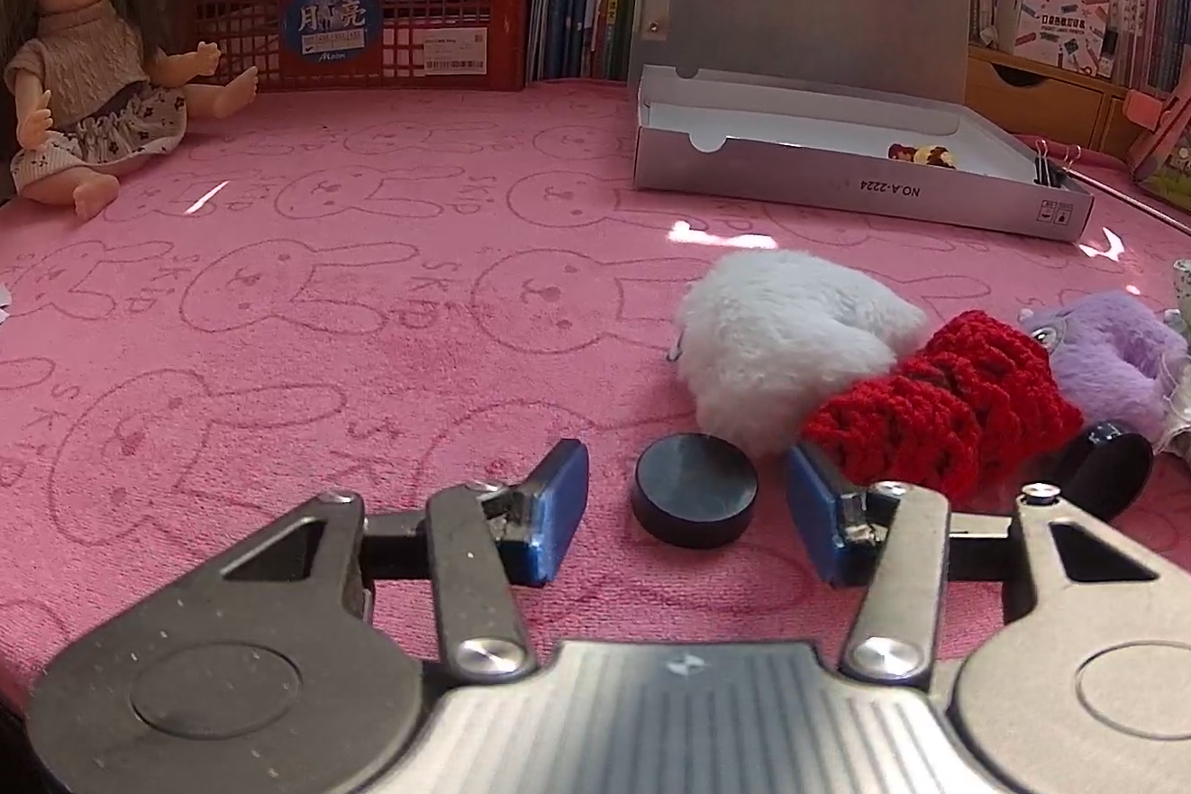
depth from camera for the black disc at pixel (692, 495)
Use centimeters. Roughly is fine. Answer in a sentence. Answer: From the viewpoint of this photo, the black disc at pixel (692, 495) is 17 cm away.
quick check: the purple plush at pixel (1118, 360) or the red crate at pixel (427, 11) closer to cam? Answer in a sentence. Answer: Of the purple plush at pixel (1118, 360) and the red crate at pixel (427, 11), the lower depth value goes to the purple plush.
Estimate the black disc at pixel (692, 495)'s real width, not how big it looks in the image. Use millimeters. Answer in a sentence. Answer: Width-wise, the black disc at pixel (692, 495) comes in at 31 mm.
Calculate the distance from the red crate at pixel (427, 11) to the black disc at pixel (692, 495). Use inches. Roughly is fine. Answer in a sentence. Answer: distance from the red crate at pixel (427, 11) to the black disc at pixel (692, 495) is roughly 21 in
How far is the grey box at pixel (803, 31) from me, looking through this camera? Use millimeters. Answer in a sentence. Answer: Measured from the camera, the grey box at pixel (803, 31) is 572 mm away.
